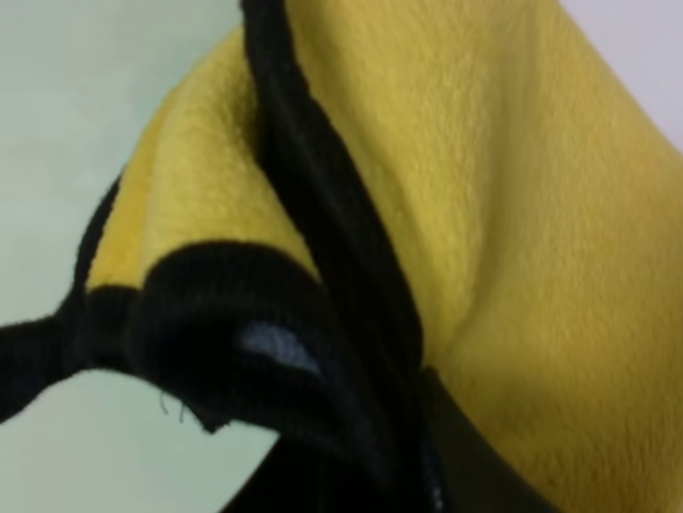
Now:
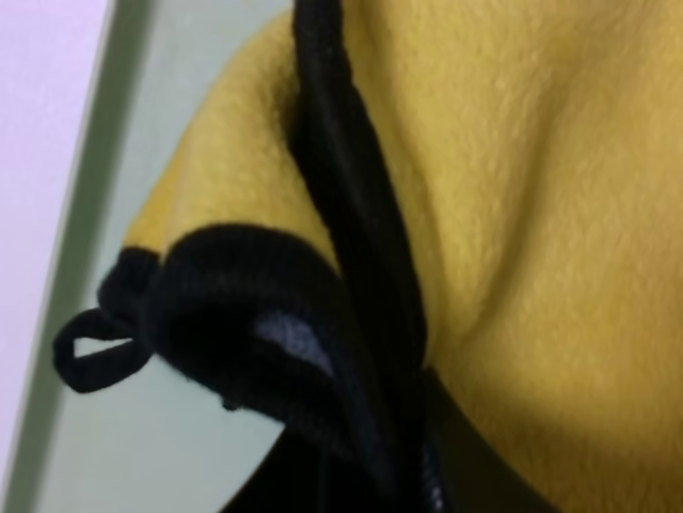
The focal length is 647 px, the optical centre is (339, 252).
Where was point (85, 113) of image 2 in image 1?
out of view
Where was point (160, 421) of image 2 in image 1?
out of view
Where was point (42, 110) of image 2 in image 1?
out of view
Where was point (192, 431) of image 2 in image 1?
out of view
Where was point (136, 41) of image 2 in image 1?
out of view
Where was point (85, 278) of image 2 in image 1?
out of view
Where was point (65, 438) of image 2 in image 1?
out of view
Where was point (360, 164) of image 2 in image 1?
moved
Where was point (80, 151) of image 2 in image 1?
out of view
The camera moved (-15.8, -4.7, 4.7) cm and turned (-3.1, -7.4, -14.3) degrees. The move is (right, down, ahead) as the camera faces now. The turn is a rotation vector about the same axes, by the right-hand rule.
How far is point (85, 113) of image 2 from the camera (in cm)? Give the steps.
Same point in image 1: out of view, so can't triangulate
Estimated depth: about 20.2 cm
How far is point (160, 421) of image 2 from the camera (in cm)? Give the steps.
Same point in image 1: out of view, so can't triangulate
Estimated depth: about 21.1 cm
